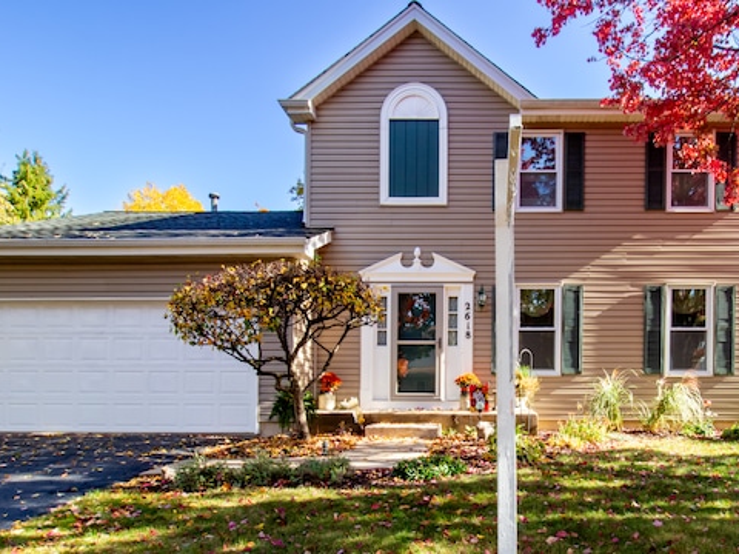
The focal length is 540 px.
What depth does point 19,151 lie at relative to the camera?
2761cm

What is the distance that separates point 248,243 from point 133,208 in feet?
69.7

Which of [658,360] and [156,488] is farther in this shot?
[658,360]

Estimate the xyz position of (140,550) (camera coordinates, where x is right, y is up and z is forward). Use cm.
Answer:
(-163, -194, 379)

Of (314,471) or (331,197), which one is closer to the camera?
(314,471)

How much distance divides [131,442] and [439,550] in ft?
18.0

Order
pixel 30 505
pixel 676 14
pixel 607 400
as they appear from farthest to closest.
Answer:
1. pixel 607 400
2. pixel 676 14
3. pixel 30 505

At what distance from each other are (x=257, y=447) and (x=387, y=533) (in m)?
3.30

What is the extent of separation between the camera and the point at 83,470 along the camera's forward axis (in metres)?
6.07

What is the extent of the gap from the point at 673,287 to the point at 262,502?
748 centimetres

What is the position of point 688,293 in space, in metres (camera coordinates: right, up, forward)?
(5.25, -0.27, 9.02)

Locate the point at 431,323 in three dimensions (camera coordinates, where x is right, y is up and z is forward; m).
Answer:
(1.00, -0.76, 8.76)

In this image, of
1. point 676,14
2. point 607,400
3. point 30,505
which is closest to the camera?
point 30,505

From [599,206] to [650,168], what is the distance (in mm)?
1026

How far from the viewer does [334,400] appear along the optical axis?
27.9 ft

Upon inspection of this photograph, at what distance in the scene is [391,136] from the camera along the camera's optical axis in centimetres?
891

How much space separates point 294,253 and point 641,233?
5.66 meters

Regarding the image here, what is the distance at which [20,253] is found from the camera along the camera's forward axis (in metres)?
7.93

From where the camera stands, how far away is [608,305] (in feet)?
29.2

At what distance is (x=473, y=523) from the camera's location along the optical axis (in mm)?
4155

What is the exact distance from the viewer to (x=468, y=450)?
21.5 feet

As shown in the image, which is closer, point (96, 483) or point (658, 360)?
point (96, 483)

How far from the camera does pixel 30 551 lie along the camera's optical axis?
3.78 m
